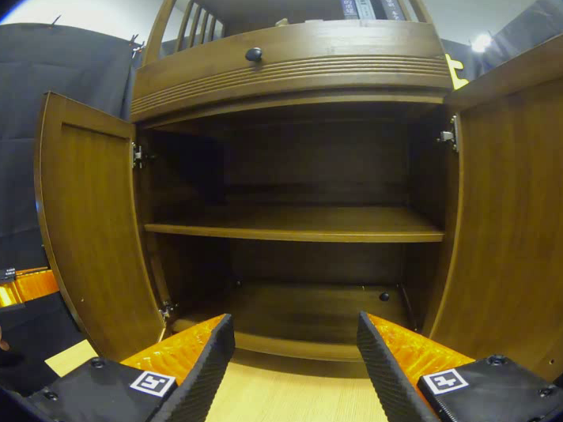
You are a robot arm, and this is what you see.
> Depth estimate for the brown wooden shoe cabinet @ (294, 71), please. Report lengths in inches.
12 in.
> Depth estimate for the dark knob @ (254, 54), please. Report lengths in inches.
12 in.
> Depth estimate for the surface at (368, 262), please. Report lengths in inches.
29 in.
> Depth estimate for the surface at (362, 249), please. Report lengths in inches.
29 in.
